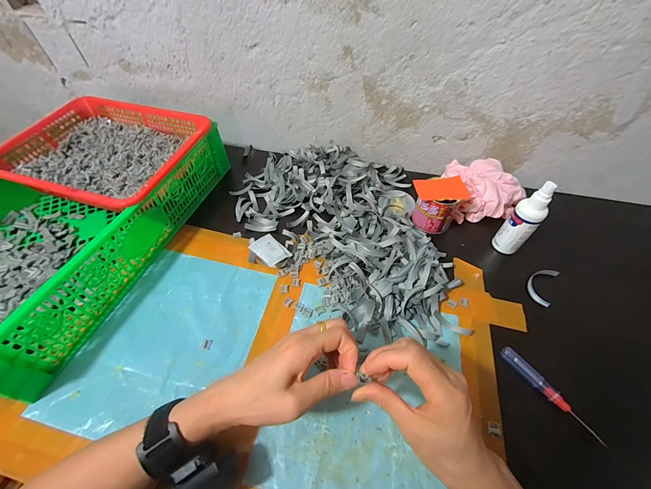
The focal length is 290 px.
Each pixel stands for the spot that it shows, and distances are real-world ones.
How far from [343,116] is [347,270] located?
30.7 cm

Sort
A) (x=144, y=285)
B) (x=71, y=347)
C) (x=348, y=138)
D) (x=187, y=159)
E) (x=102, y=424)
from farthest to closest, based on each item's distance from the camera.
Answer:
(x=348, y=138) → (x=187, y=159) → (x=144, y=285) → (x=71, y=347) → (x=102, y=424)

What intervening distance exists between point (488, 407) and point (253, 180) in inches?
20.24

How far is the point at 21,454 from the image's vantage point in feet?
0.961

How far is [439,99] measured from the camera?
48.7cm

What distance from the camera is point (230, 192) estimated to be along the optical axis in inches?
21.17

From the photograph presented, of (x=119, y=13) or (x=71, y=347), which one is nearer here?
(x=71, y=347)

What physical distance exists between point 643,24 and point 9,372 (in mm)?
848

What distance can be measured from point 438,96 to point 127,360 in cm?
60.4

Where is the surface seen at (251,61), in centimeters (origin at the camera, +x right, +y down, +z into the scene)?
(-13.2, -32.7, 51.2)

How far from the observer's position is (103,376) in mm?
346

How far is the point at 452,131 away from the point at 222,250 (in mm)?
459

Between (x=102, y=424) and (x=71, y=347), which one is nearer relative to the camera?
(x=102, y=424)

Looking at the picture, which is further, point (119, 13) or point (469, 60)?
point (119, 13)

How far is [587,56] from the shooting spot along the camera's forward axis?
399 mm

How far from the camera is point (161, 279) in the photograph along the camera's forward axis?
432 mm

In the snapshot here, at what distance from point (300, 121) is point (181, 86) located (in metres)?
0.254

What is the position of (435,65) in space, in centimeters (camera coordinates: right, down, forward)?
(17.3, -28.2, 45.0)

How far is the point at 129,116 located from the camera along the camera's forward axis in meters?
0.555

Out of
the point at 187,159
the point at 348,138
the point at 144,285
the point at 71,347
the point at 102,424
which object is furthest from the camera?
the point at 348,138

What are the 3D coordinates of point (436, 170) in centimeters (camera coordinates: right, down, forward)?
(22.8, -15.1, 58.7)

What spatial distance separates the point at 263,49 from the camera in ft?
1.615

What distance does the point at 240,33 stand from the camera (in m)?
0.482
